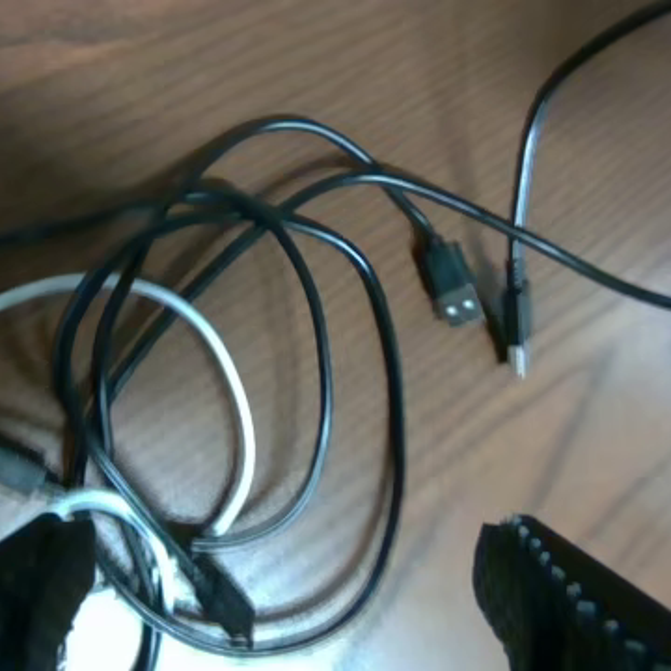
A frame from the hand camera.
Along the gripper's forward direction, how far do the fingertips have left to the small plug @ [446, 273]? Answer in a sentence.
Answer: Depth-wise, along the approach, the small plug @ [446, 273] lies in front of the fingers by 12.3cm.
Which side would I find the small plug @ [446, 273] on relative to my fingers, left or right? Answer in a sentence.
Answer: To bring the tool in line with the small plug @ [446, 273], nudge it right.
